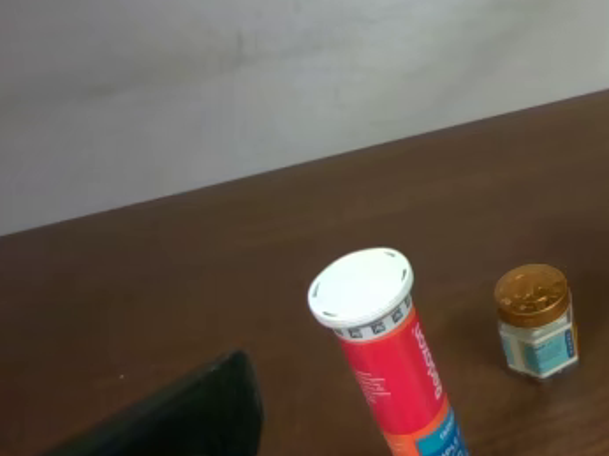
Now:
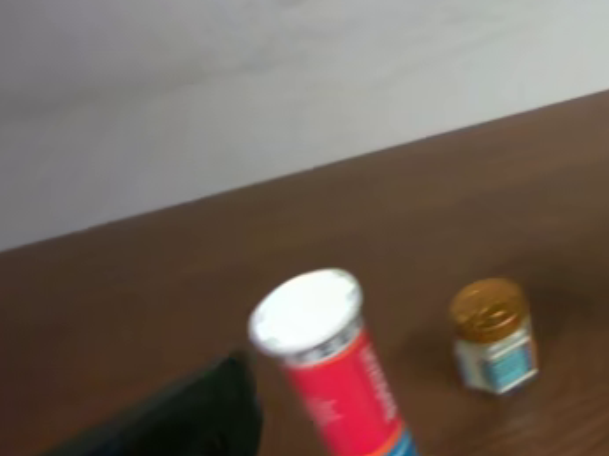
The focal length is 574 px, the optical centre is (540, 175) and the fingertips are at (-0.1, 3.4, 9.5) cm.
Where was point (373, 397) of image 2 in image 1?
[424, 374]
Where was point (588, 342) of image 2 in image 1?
out of view
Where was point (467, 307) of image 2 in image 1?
[510, 291]
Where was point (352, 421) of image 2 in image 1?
[401, 398]
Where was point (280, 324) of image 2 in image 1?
[334, 300]
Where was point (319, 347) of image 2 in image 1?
[371, 324]
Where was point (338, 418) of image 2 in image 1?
[388, 394]
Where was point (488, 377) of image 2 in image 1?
[530, 362]
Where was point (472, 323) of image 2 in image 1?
[515, 307]
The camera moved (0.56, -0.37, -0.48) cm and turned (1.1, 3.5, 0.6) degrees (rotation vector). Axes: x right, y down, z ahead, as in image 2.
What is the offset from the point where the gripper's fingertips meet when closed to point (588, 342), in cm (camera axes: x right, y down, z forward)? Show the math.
Same point in image 1: out of view, so can't triangulate
Depth ≈ 33.3 cm
Right of the camera = (x - centre x) × depth / focal length = (588 - 540) × 33.3 / 574 = 2.8 cm
Down from the camera = (y - centre y) × depth / focal length = (342 - 175) × 33.3 / 574 = 9.7 cm
Offset = (right, down, depth) - fingertips = (2.8, 9.7, 33.3) - (-0.1, 3.4, 9.5) = (2.9, 6.3, 23.8) cm
Between the fingers? no
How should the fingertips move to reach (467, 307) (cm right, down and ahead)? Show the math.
Same point in image 1: (510, 291)
Lens distortion: small
Without the rotation = (510, 291) rotated by (-1.1, -3.5, -0.6) degrees = (476, 304)
Disparity in x = 476 - 467 = 9 px, too small to triangulate
Depth ≈ 30.0 cm
Right of the camera = (x - centre x) × depth / focal length = (467 - 540) × 30.0 / 574 = -3.8 cm
Down from the camera = (y - centre y) × depth / focal length = (307 - 175) × 30.0 / 574 = 6.9 cm
Offset = (right, down, depth) - fingertips = (-3.8, 6.9, 30.0) - (-0.1, 3.4, 9.5) = (-3.7, 3.5, 20.5) cm
Between the fingers? no
